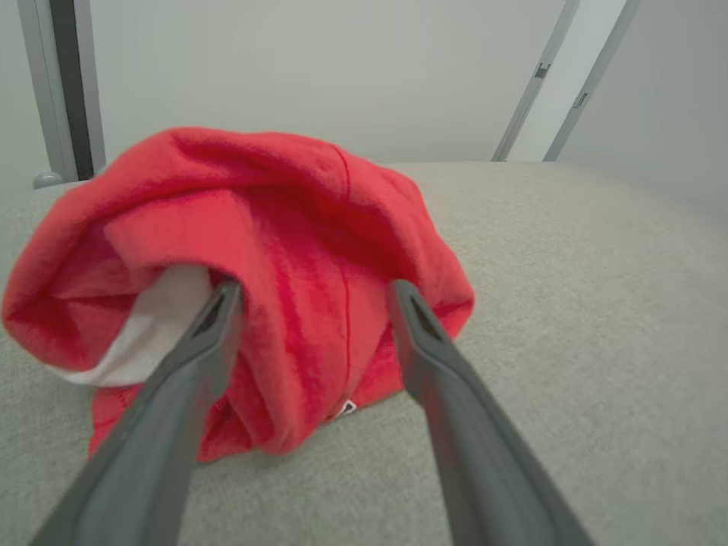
**Question:** If I'm looking through this camera, how far away is point x=475, y=407 (inches)? Answer in JSON.
**Answer:** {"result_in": 2.8}

**Question:** Of the bunched red garment near x=308, y=220 and point x=541, y=308, which lies nearer to the camera? Answer in JSON.
**Answer:** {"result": "bunched red garment near x=308, y=220"}

**Question:** Is the distance from the camera to point x=365, y=488 smaller than the distance from the camera to point x=258, y=242? Answer in JSON.
**Answer:** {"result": false}

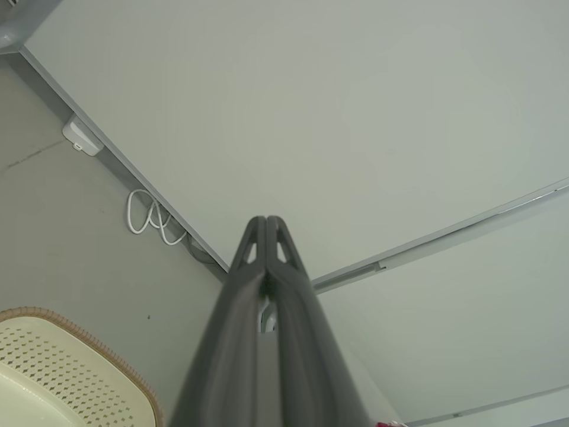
**Question:** If I'm looking through this camera, how far away is the cream perforated basket near x=32, y=373 (inches)? Answer in JSON.
**Answer:** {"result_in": 16.1}

**Question:** Of point x=536, y=230 and point x=249, y=98, which lies nearer to the camera? Answer in JSON.
**Answer:** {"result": "point x=249, y=98"}

**Question:** Is the distance from the camera to point x=153, y=234 smaller than the distance from the camera to point x=546, y=44? Answer in JSON.
**Answer:** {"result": false}

